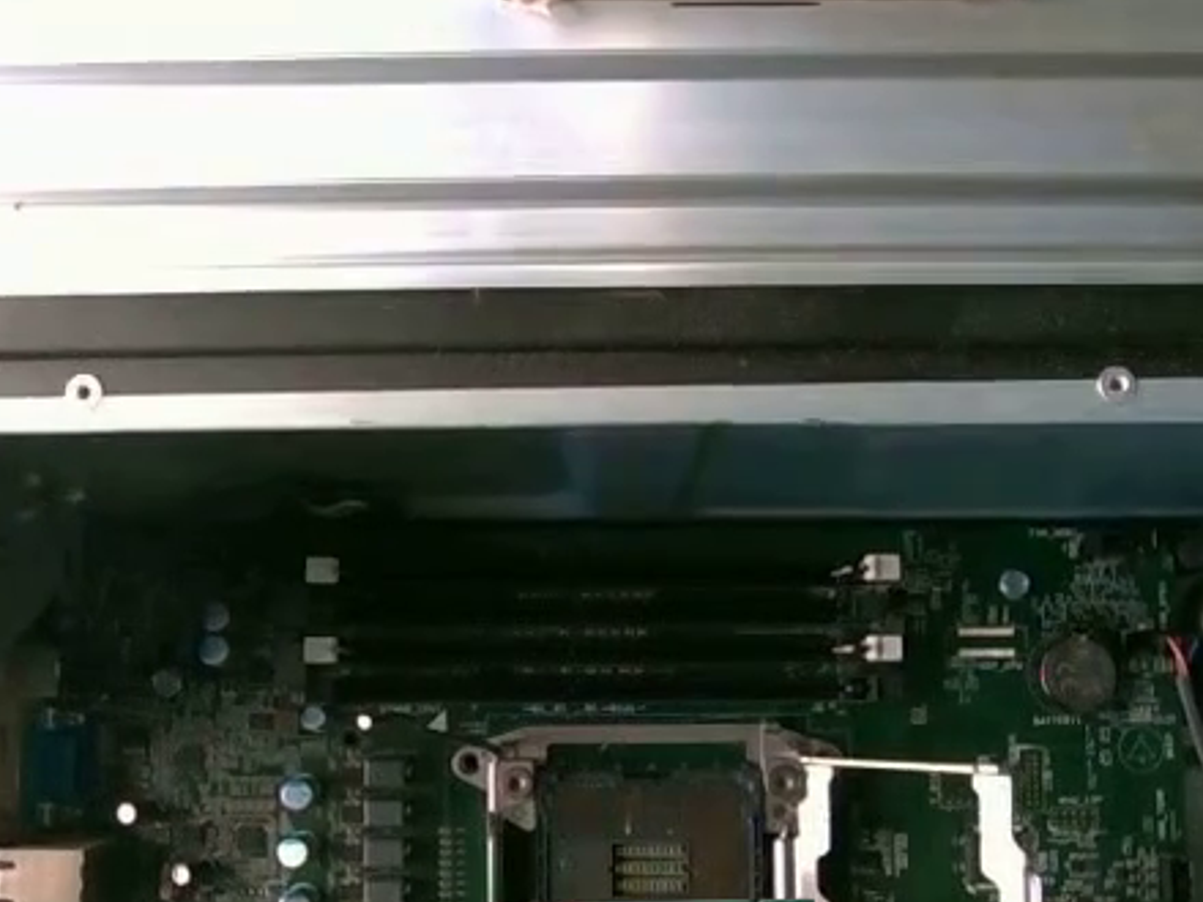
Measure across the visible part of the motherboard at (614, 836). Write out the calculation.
Real span: about 30.0 cm
Edges: (27, 833), (1181, 840)
Span in pixels = sqrt((1181 - 27)^2 + (840 - 833)^2) = 1154 px
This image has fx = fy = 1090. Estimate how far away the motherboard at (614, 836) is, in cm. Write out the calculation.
Depth = focal length * real span / span in pixels = 1090 * 30.0 / 1154 = 28.3 cm
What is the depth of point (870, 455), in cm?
22.2
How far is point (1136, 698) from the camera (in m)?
0.29
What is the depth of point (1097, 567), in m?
0.29
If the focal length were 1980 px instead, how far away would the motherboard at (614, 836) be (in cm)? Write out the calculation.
Depth = focal length * real span / span in pixels = 1980 * 30.0 / 1154 = 51.5 cm
